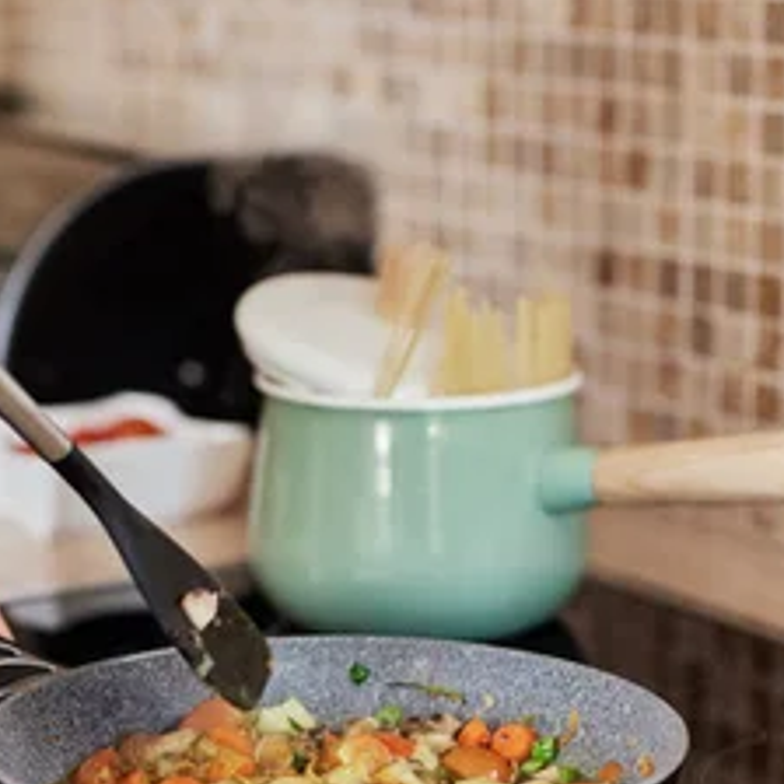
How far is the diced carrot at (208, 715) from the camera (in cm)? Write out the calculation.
Endpoints: (181, 720), (244, 720)
Real span ≈ 2.8 cm
Span in pixels = 244 − 181 = 63 px
Focal length ≈ 2670 px
Depth = focal length × real span ÷ span in pixels = 2670 × 2.8 ÷ 63 = 118.7 cm
